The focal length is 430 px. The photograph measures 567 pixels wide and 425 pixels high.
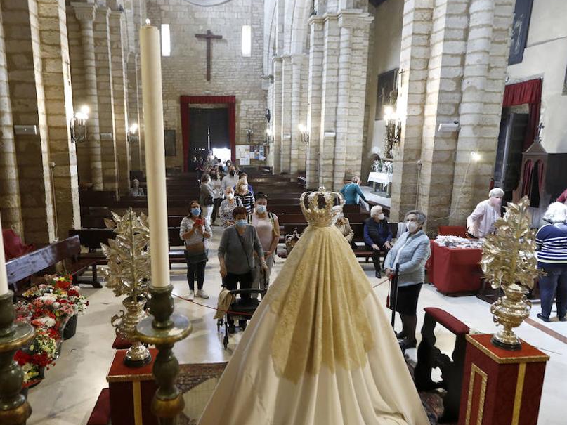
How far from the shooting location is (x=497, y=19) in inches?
306

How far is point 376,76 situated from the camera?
23.7 metres

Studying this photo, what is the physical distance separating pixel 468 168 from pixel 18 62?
770 cm

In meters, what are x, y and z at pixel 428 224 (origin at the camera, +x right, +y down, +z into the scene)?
(2.65, 0.24, 8.35)

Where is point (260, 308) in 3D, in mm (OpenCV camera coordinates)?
(-126, 485, 2161)

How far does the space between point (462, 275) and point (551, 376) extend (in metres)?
2.52

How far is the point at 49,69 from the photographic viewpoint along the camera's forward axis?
714cm

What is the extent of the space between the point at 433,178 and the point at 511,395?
20.6ft

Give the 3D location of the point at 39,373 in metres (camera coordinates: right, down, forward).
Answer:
(-2.16, 1.43, 3.55)

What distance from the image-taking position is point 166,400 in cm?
100

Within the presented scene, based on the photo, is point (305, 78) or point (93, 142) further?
point (305, 78)

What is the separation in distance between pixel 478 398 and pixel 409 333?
2394 millimetres

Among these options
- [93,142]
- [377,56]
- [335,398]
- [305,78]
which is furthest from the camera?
[377,56]

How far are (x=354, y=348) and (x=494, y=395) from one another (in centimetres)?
81

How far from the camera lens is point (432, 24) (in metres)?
8.26

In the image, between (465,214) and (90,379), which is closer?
(90,379)

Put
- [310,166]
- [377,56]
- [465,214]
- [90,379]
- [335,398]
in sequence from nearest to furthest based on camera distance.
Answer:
[335,398] < [90,379] < [465,214] < [310,166] < [377,56]

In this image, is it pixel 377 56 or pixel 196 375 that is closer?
pixel 196 375

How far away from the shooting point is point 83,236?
7218 mm

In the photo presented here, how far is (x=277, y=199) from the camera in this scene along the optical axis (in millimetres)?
11095

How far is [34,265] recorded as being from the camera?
5268 mm

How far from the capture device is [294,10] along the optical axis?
17380 millimetres

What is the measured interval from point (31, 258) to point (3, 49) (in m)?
3.34
